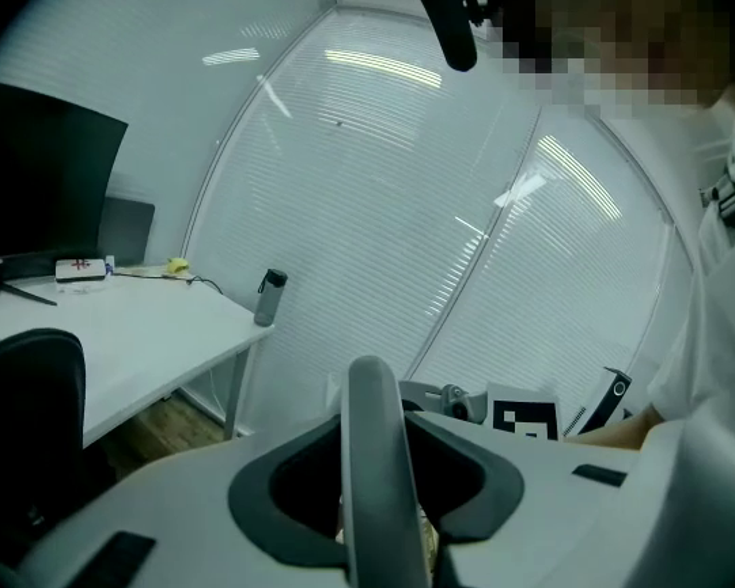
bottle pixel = (269, 296)
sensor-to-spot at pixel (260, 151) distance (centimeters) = 73.8
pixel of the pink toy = not in view
